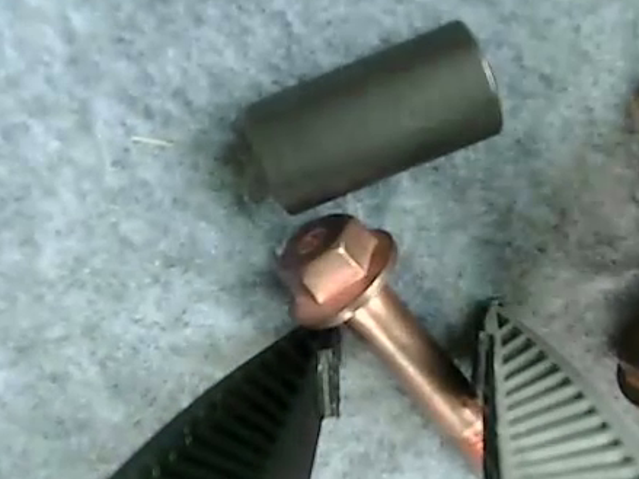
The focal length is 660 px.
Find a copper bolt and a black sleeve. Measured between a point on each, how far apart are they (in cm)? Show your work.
Copper bolt: pixel (377, 323), depth ≈ 11.1 cm
Black sleeve: pixel (370, 115), depth ≈ 8.9 cm
Offset across the image ≈ 3.1 cm
Depth offset = 11.1 − 8.9 = 2.2 cm
Total distance = √(offset across the image² + depth offset²) = √(3.1² + 2.2²) = 3.8 cm
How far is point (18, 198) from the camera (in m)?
0.105
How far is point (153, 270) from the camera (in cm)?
11.1
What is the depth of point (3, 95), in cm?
9.9
